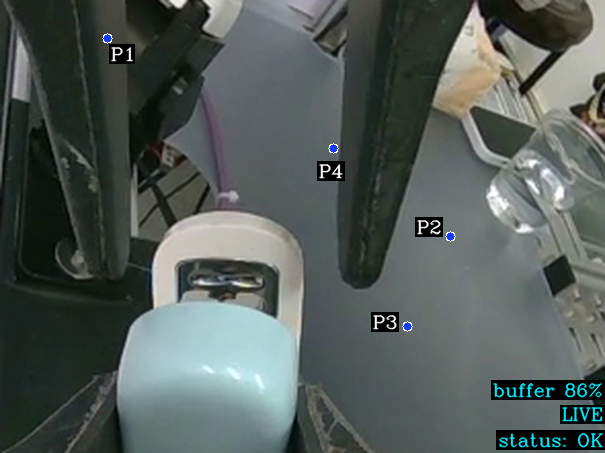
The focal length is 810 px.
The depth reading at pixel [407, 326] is 616 mm.
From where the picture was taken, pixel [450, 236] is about 724 mm away.
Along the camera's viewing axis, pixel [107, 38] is 123 mm out.
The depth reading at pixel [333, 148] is 701 mm.
